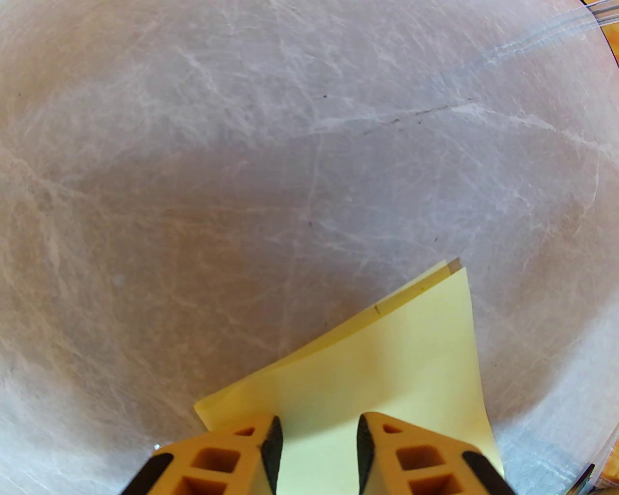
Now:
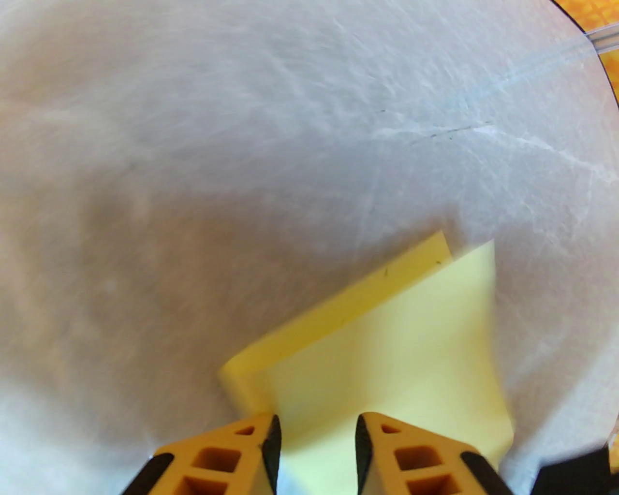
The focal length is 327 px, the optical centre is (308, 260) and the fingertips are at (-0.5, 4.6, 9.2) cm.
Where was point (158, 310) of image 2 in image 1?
[81, 353]
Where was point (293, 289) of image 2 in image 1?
[214, 326]
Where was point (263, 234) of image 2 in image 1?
[175, 265]
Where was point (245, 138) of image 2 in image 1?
[148, 155]
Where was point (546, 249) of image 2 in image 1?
[546, 246]
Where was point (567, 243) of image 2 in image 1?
[570, 236]
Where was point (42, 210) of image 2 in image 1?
out of view
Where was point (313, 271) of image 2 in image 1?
[236, 304]
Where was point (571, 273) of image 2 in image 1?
[576, 270]
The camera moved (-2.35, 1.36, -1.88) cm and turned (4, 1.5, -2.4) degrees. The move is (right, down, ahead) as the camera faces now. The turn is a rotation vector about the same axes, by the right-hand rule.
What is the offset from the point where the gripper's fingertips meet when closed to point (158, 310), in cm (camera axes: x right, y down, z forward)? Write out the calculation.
Same point in image 1: (81, 353)
Lens distortion: too large to triangulate
Estimated depth ≈ 8.7 cm
Right of the camera ≈ -4.4 cm
Down from the camera ≈ 1.5 cm
Offset = (right, down, depth) − fingertips = (-4.4, 1.5, 8.7) − (-0.5, 4.6, 9.2) = (-3.9, -3.1, -0.5) cm
Between the fingers? no
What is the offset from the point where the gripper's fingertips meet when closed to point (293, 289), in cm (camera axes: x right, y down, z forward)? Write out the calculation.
Same point in image 1: (214, 326)
Lens distortion: small
Corrected for the turn = (214, 326) rotated by (-4, -1.5, 2.4) degrees = (200, 346)
Disparity in x = 200 − 293 = -93 px
Pixels from centre = 200 − 308 = -108 px
Depth = (focal length × move right − pixels from centre × move ahead) ÷ disparity = (327 × (-2.35) − (-108) × (-1.88)) ÷ (-93) = (-768.45 − 203.04) ÷ (-93) = -971.49 ÷ (-93) = 10.4 cm
Right of the camera = (x − centre x) × depth ÷ focal length = (293 − 308) × 10.4 ÷ 327 = -0.5 cm
Down from the camera = (y − centre y) × depth ÷ focal length = (289 − 260) × 10.4 ÷ 327 = 0.9 cm
Offset = (right, down, depth) − fingertips = (-0.5, 0.9, 10.4) − (-0.5, 4.6, 9.2) = (0.0, -3.7, 1.2) cm
Between the fingers? no
